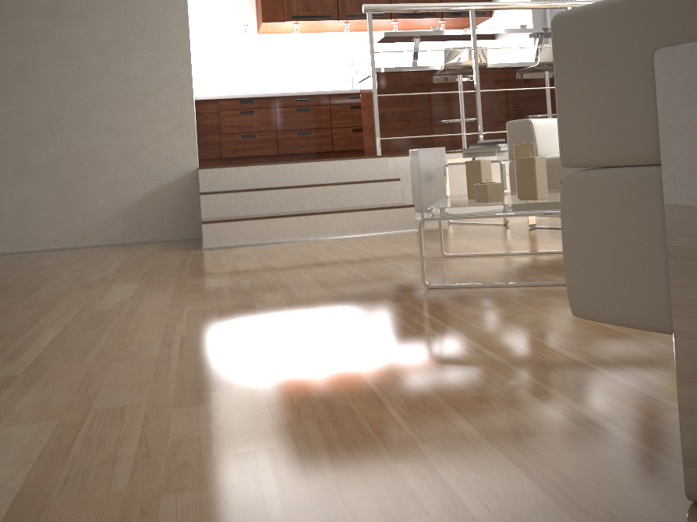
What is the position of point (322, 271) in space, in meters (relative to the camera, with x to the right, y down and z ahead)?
(-0.10, 0.04, 2.65)

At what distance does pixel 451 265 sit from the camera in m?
2.59

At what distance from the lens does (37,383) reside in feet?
4.67

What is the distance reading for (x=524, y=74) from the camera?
5874 millimetres

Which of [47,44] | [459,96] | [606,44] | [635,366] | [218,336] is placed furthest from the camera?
[459,96]

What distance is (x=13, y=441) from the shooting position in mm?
1121

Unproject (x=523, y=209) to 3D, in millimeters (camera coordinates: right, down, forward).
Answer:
(526, -154, 2059)

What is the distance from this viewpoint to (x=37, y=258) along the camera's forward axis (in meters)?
3.81

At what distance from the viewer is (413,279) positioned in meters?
2.35

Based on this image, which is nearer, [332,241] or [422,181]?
[332,241]

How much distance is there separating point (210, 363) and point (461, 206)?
96 centimetres

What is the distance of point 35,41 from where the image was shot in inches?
160

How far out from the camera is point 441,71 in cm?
547

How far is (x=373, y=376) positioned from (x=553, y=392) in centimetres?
33

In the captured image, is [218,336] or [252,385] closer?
[252,385]

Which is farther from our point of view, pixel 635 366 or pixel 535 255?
pixel 535 255

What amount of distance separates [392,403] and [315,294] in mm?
1039

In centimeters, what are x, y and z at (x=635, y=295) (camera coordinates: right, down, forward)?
(33, 4, 81)

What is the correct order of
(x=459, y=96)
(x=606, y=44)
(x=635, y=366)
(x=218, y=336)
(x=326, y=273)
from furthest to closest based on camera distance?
1. (x=459, y=96)
2. (x=326, y=273)
3. (x=218, y=336)
4. (x=635, y=366)
5. (x=606, y=44)

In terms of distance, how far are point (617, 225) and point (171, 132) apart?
3.87 metres

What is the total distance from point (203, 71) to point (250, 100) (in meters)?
0.91

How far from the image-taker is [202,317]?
6.42 feet

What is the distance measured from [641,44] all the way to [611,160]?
0.45ft
